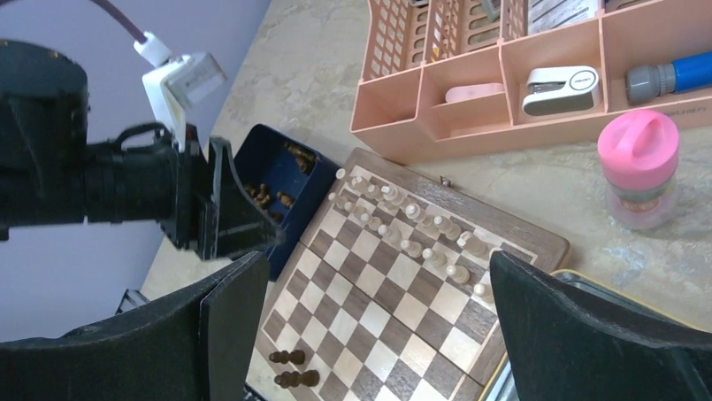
- Where along the depth axis is the board seen at (394,329), counting from the camera?
- 0.384 meters
- Q: lateral offset of the board seen at (394,329) from the end effector's fingertips.
- right by 0.014 meters
- Where does the pink-lidded jar sit, left or right, with respect to the gripper?
- right
